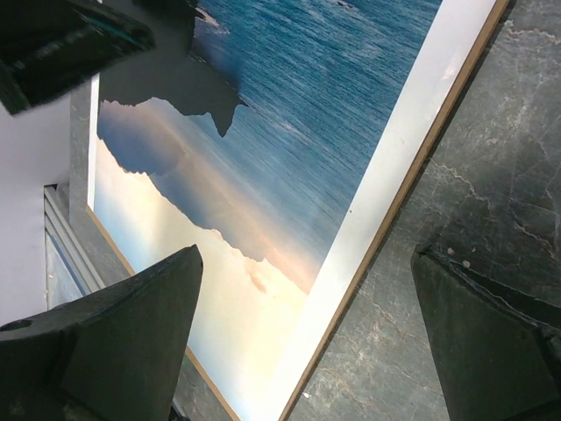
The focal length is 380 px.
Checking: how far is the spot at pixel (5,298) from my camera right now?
about 62 centimeters

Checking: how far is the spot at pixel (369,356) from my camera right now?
about 18 centimeters

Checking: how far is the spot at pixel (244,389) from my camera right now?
about 27 centimeters

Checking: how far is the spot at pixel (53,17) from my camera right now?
about 19 centimeters

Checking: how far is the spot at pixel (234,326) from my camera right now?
about 26 centimeters

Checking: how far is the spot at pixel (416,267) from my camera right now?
about 14 centimeters

